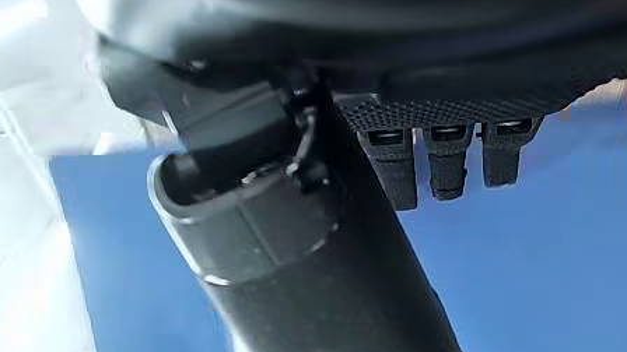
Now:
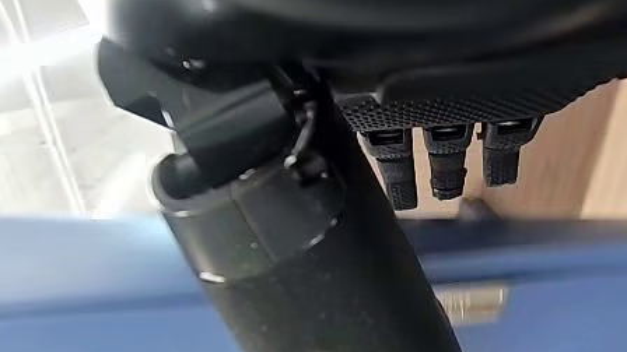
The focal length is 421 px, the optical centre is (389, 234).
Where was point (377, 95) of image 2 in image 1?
on the gripper
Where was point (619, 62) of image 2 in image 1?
on the gripper
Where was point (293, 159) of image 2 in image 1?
moved
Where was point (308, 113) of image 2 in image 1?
on the gripper
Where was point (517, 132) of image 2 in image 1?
on the gripper
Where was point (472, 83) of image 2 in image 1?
on the gripper
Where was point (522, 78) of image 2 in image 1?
on the gripper
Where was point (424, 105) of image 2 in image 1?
on the gripper
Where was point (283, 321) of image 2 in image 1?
on the gripper
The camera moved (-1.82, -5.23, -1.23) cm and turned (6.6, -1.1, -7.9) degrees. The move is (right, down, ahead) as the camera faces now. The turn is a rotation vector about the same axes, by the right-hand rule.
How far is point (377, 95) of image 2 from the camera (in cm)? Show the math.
Same point in image 1: it moves with the camera, so can't triangulate
Depth ~ 6.6 cm
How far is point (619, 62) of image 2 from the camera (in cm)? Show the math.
Same point in image 1: it moves with the camera, so can't triangulate
Depth ~ 6.2 cm
